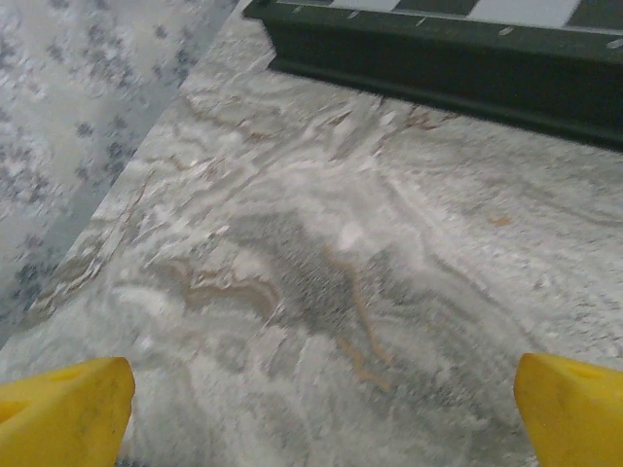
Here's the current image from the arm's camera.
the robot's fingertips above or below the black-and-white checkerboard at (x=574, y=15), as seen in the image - below
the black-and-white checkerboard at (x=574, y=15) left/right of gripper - right
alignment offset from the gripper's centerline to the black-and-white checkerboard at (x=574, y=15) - right: 0.101 m; up: 0.086 m
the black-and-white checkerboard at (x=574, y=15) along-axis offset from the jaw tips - 0.107 m
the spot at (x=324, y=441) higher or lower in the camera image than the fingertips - lower
